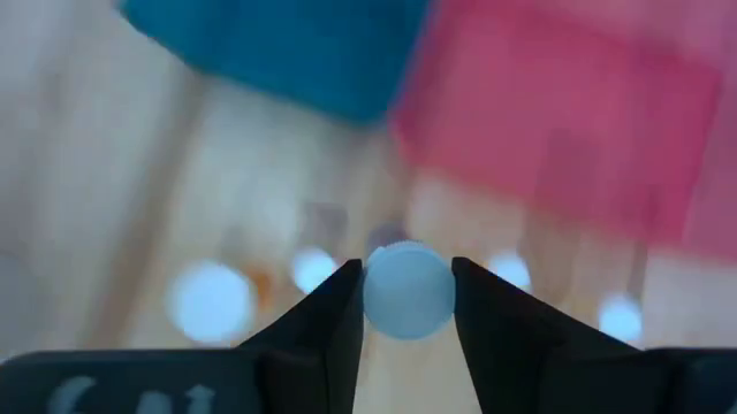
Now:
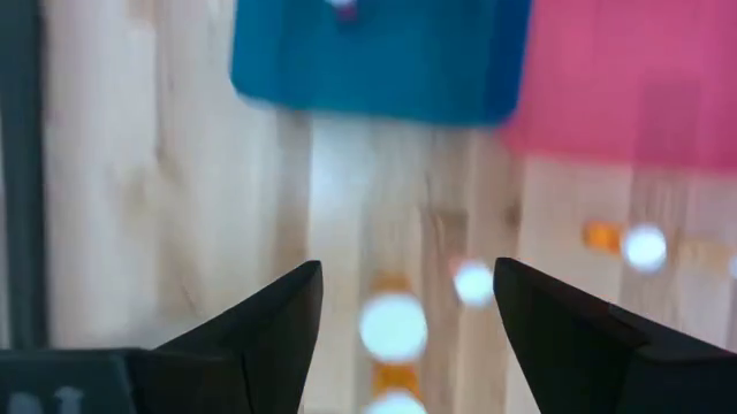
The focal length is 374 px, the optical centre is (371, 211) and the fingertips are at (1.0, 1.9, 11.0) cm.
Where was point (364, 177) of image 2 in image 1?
[253, 158]
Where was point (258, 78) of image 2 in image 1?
[162, 21]
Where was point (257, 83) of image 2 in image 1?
[160, 25]
